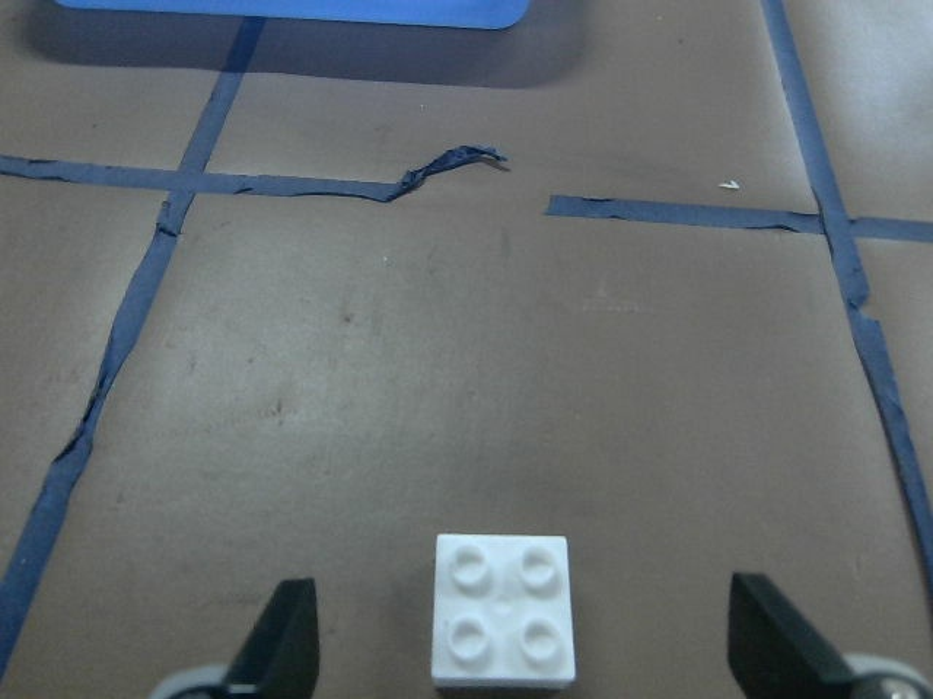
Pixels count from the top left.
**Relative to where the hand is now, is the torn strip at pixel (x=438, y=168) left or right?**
left

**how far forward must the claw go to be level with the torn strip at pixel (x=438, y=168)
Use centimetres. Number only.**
10.9

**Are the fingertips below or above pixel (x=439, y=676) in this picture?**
above

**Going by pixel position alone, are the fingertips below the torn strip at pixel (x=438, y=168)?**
yes

